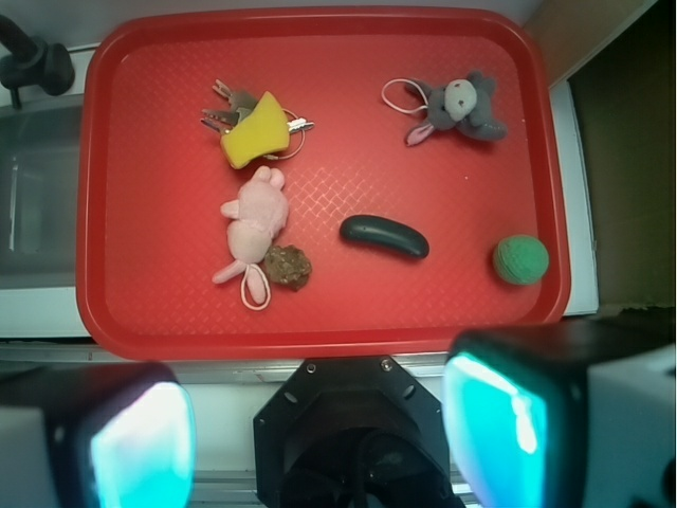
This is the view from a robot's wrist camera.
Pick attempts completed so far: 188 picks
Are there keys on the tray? Yes, there are keys.
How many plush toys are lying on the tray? There are two plush toys on the tray.
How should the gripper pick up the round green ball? Grip it gently around its middle so it doesn't roll.
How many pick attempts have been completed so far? 188 picks
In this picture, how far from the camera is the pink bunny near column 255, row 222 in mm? 274 mm.
